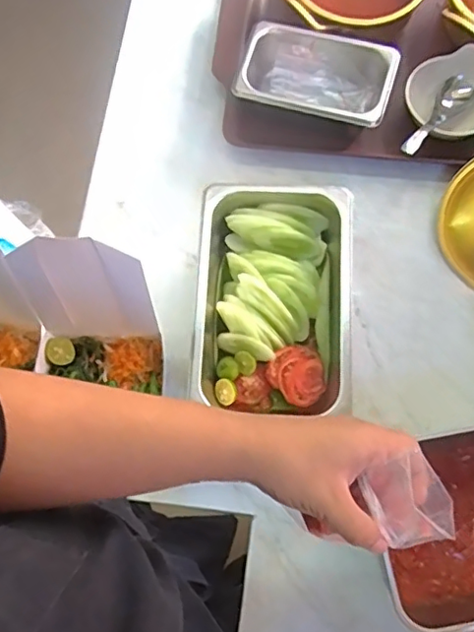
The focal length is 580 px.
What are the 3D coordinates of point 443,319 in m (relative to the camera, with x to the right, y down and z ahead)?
(0.229, 0.004, 0.641)

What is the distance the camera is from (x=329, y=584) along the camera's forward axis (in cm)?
56.6

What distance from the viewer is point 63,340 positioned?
61.6cm

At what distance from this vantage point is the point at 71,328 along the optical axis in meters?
0.609

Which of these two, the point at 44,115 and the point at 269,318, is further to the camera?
the point at 44,115

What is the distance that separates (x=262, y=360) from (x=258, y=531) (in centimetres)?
17.4

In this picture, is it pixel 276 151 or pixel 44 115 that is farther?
pixel 44 115

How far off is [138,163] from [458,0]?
43.4cm

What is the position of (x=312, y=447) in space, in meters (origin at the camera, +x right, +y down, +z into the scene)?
(0.050, 0.087, 0.379)

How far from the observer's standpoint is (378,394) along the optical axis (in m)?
0.613

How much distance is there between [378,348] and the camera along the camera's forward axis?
0.632 metres

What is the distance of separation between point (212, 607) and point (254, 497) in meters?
0.116

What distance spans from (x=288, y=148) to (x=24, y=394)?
1.582 feet

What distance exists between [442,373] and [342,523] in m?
0.310

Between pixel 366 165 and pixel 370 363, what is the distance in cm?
24.2

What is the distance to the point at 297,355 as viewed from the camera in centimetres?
60.7

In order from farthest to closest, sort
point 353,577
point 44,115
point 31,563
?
point 44,115 → point 353,577 → point 31,563

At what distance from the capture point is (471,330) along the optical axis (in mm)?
634

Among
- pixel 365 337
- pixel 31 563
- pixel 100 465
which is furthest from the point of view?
pixel 365 337

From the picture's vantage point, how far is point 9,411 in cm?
33.7

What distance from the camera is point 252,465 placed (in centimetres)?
37.3

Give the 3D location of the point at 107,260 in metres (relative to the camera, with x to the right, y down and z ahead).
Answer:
(-0.111, -0.047, 0.505)
